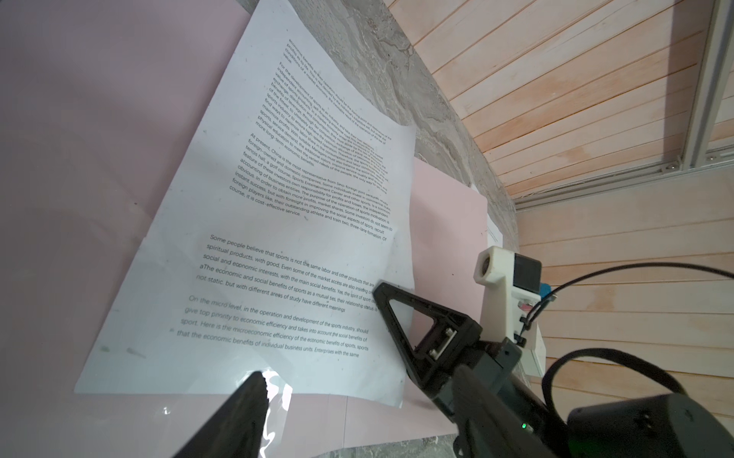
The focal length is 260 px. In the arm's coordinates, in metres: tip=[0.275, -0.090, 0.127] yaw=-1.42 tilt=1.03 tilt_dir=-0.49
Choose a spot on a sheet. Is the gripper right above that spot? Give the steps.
Sheet: at (279, 233)
Going straight down, the gripper lands at: (235, 355)
Gap right in the picture ≈ 0.022 m
Gap up in the picture ≈ 0.085 m
Picture right, in the arm's axes = (cos(yaw), sin(yaw)) = (cos(-1.42), sin(-1.42)) = (0.150, -0.989)
Picture up, in the arm's axes = (-sin(yaw), cos(yaw)) = (0.989, 0.150)
Move = gap right * picture right + gap up * picture up = 0.022 * (0.150, -0.989) + 0.085 * (0.989, 0.150) = (0.087, -0.009) m
Target = tip + move = (0.275, -0.090) + (0.087, -0.009) = (0.362, -0.099) m
Length of the move = sqrt(0.087^2 + (-0.009)^2) = 0.087 m
Lined up (within 0.02 m)? 0.087 >= 0.02, so no
